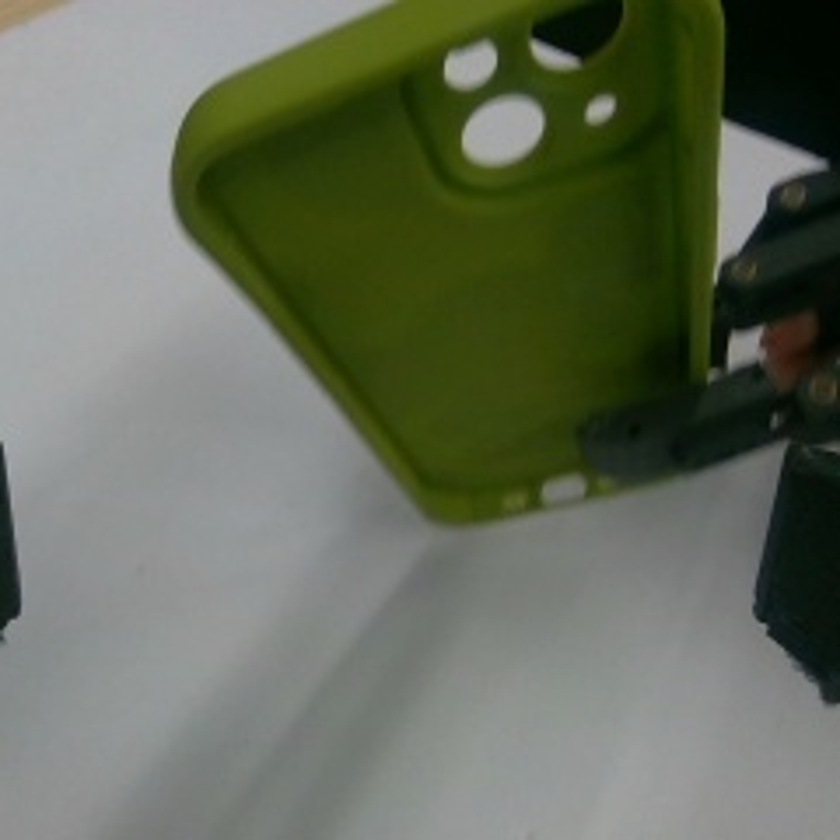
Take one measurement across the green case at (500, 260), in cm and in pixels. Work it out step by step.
Physical span ≈ 9.3 cm
Opposite edges: (218, 260), (712, 260)
Span in pixels = 712 - 218 = 494 px
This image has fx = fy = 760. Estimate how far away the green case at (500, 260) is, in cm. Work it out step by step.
Depth = focal length × physical span / span in pixels = 760 × 9.3 / 494 = 14.3 cm
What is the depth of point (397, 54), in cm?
10.7
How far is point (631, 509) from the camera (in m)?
0.257
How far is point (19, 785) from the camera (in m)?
0.184
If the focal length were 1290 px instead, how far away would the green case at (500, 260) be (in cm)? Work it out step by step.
Depth = focal length × physical span / span in pixels = 1290 × 9.3 / 494 = 24.3 cm
